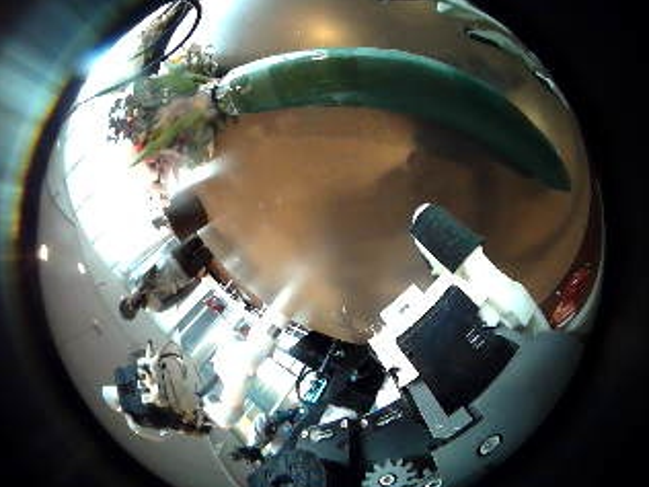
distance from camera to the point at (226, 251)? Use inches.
Approx. 15.3 in.
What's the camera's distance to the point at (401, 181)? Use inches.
Approx. 3.8 in.
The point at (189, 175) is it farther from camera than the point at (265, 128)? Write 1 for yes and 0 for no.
1
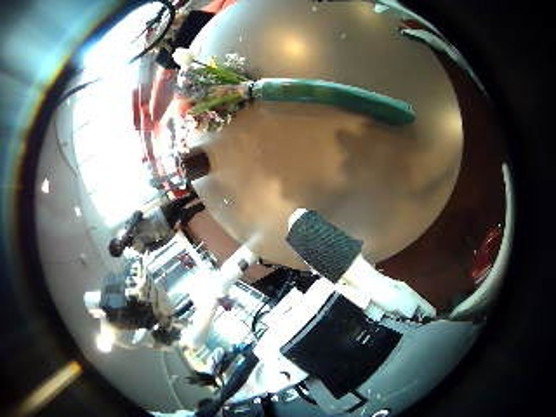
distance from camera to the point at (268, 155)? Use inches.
Approx. 10.8 in.
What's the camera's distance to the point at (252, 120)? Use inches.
Approx. 9.8 in.
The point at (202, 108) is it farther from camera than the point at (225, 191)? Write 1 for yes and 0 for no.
0
